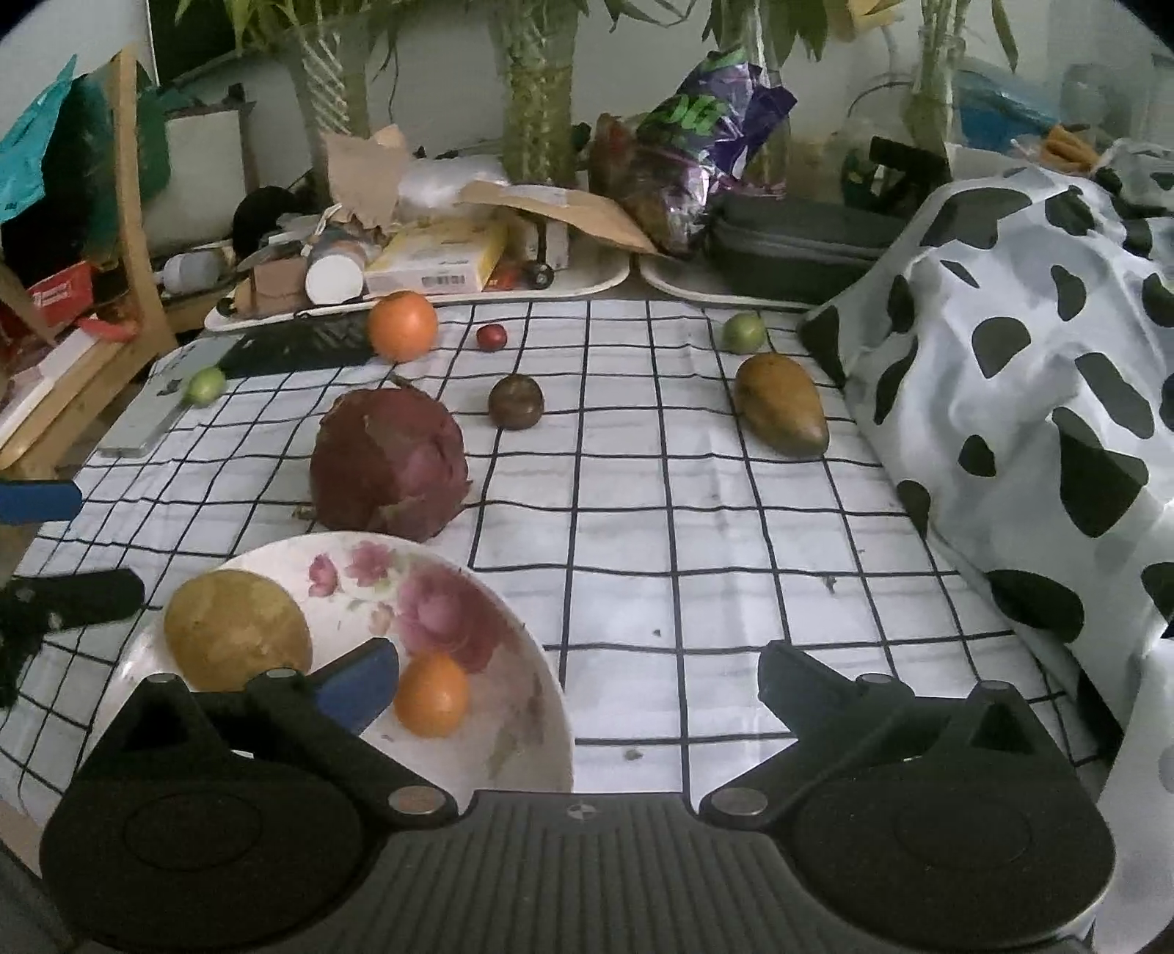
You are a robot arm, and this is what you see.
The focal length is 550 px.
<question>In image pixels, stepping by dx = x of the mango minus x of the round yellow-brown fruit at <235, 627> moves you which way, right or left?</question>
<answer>right</answer>
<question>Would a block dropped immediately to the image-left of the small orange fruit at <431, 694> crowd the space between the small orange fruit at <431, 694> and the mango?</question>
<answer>no</answer>
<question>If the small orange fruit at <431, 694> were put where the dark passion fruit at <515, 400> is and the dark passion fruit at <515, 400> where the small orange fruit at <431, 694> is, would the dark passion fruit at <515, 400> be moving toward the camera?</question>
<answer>yes</answer>
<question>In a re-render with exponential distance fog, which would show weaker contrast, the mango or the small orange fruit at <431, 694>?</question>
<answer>the mango</answer>
